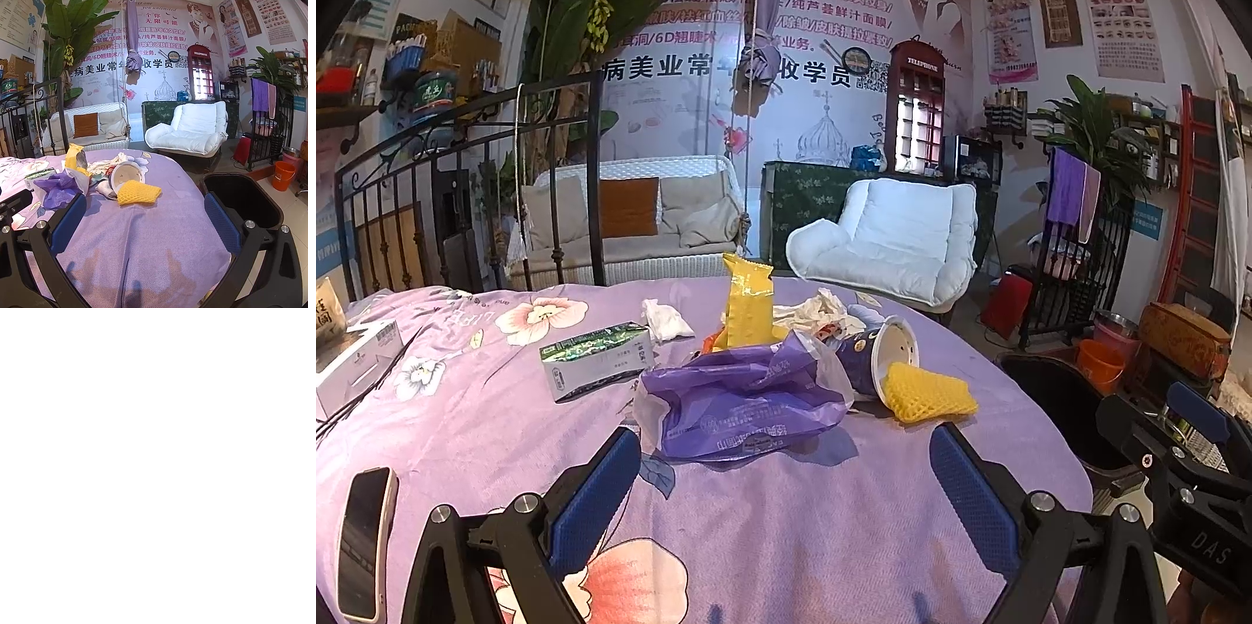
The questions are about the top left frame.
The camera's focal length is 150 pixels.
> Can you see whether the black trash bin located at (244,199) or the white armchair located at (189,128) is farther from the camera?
white armchair
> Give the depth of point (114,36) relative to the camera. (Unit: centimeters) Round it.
207
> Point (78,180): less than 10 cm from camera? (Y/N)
N
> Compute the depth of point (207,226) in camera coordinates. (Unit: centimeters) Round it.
22
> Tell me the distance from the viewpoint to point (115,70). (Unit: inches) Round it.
92
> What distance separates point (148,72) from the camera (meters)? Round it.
2.45
